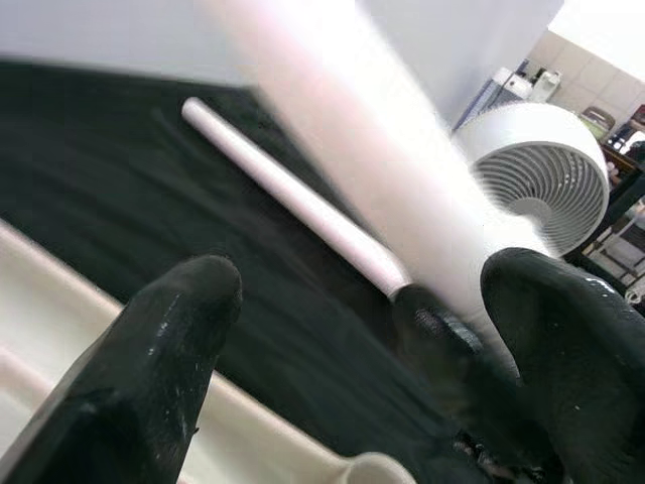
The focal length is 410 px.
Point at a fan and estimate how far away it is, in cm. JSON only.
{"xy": [536, 160], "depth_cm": 80.4}
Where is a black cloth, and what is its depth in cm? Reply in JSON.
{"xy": [111, 182], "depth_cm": 37.3}
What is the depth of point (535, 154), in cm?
79.8
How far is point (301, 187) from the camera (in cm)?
44.9
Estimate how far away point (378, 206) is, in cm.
11.2
